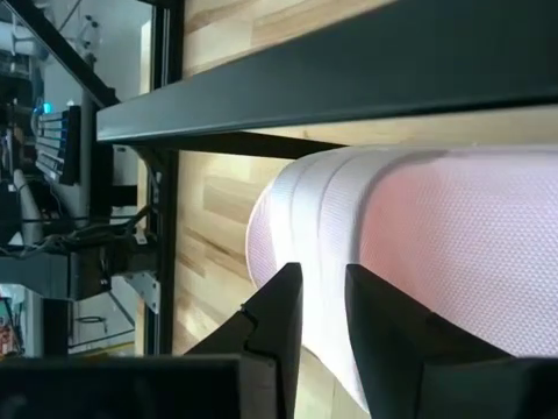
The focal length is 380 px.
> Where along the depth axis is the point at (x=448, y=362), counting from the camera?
5.4 cm
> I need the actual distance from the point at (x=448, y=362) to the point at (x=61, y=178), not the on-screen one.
88.9 cm
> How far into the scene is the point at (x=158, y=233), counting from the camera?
58.2 cm
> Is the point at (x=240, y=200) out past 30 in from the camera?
nope
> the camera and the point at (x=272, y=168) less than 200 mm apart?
nope
